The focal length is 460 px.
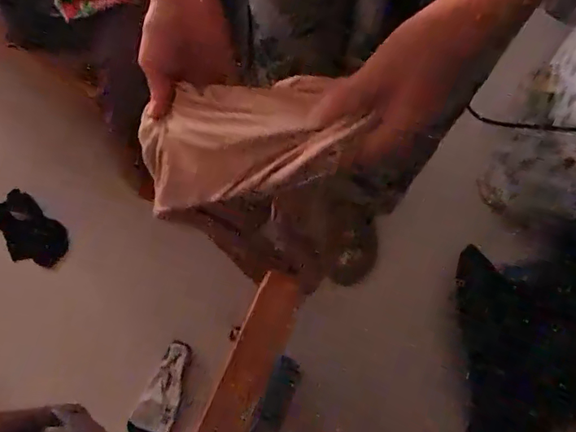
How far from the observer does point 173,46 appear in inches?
15.52

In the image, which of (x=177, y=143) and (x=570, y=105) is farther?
(x=570, y=105)

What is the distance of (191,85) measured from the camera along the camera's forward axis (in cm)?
40.1

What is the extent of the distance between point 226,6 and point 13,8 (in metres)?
0.744

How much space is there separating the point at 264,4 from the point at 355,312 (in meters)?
0.515

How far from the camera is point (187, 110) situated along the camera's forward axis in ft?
1.316

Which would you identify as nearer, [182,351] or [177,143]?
[177,143]

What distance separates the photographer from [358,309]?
29.93 inches

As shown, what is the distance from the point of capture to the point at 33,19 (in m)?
0.939

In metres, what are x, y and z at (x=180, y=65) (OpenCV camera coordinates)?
(-0.096, -0.132, 0.400)

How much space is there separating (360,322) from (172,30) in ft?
1.748

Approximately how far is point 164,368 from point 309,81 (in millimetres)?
702

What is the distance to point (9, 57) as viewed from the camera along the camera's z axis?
1993mm

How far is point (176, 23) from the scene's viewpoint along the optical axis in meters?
0.388

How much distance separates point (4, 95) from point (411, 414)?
2087mm

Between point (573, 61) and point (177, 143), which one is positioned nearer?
point (177, 143)

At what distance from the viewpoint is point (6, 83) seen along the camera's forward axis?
1975 millimetres

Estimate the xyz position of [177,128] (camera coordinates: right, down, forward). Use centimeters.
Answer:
(-9.9, -7.8, 40.6)

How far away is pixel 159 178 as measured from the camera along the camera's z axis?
44.9cm

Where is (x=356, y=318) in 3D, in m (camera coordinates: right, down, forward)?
(0.108, 0.165, 0.755)

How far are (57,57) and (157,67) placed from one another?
30.50 inches
